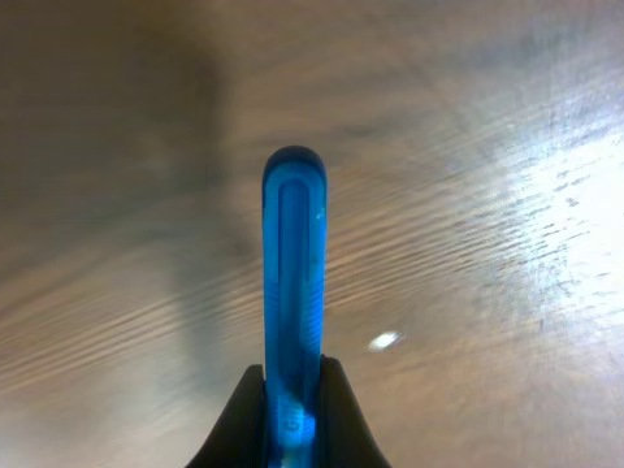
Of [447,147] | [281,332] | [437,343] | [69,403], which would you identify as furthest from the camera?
[69,403]

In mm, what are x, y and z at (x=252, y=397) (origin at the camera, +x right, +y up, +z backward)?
(-11, -29, -75)

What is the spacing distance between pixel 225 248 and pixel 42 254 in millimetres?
54

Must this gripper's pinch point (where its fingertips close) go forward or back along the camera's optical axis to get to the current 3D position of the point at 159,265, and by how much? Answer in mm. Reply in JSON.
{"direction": "forward", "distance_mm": 21}

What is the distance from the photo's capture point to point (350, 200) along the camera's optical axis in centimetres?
10.5

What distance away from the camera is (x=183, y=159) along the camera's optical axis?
10.0cm

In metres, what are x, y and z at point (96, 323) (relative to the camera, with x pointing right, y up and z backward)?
(-0.068, -0.028, -0.128)

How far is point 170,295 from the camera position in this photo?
0.397 ft

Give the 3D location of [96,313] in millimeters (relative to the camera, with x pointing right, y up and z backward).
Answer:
(-67, -25, -125)

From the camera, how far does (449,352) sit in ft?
0.425

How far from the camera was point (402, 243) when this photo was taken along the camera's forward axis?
0.111 metres

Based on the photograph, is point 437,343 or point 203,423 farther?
point 203,423

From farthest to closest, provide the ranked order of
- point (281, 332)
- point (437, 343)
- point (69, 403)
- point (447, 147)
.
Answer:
point (69, 403)
point (437, 343)
point (447, 147)
point (281, 332)

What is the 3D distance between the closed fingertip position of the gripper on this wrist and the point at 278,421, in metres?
0.011

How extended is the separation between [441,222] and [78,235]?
0.097 m

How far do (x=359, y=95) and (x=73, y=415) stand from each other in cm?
15.2

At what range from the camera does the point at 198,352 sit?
5.22 inches

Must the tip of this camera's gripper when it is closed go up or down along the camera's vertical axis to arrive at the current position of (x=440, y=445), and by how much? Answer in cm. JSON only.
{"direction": "down", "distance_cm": 4.0}

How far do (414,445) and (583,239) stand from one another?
0.090 m

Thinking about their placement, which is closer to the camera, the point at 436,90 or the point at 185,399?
the point at 436,90

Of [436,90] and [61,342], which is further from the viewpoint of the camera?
[61,342]

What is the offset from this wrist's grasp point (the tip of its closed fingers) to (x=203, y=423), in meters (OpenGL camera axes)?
(-0.031, -0.034, -0.056)

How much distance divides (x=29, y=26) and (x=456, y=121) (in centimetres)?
9.5

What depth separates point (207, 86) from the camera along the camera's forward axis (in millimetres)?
91

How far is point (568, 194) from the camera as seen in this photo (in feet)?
0.339

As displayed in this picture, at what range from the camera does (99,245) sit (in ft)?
0.370

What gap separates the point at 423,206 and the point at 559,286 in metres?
0.045
